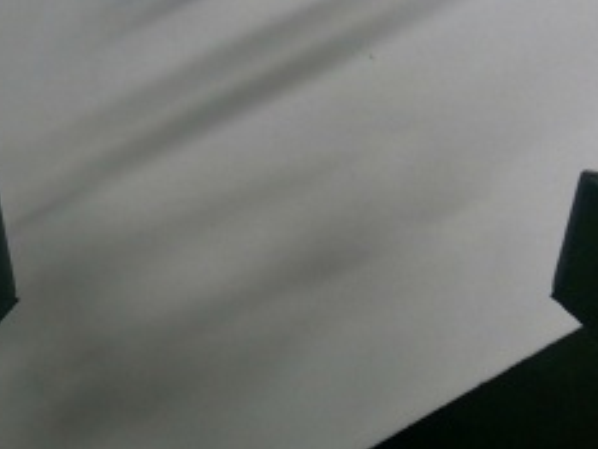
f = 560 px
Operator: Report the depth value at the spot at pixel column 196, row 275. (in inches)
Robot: Roughly 4.5 inches from the viewpoint.
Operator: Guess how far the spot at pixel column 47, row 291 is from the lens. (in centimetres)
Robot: Looks like 10.7 centimetres.
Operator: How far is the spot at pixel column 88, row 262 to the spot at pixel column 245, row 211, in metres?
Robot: Around 0.033 metres.
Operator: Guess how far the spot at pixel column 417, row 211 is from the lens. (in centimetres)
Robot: I'd say 12.5 centimetres.
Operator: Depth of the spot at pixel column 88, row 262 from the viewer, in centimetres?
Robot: I'd say 10.8 centimetres.
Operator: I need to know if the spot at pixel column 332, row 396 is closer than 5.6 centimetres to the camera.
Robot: No.
